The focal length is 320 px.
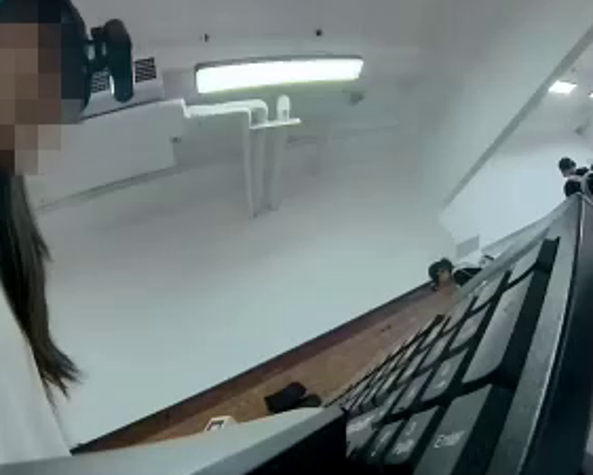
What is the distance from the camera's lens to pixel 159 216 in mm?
2985

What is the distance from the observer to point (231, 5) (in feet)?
6.312

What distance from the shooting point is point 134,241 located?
2843 mm

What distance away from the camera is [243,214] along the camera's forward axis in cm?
311.3

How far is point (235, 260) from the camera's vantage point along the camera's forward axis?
2869mm

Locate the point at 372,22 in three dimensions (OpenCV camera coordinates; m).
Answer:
(0.498, -1.779, 2.342)

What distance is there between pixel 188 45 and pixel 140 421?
2.530 m

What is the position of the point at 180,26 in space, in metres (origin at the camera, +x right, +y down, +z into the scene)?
(-0.802, -1.285, 1.908)

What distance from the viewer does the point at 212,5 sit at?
187.7 centimetres

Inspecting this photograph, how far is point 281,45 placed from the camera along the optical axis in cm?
229.9

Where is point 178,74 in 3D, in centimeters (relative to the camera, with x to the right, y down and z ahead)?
(-84.6, -107.1, 215.3)

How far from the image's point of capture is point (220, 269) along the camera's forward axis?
2.815m

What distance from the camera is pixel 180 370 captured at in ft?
7.785
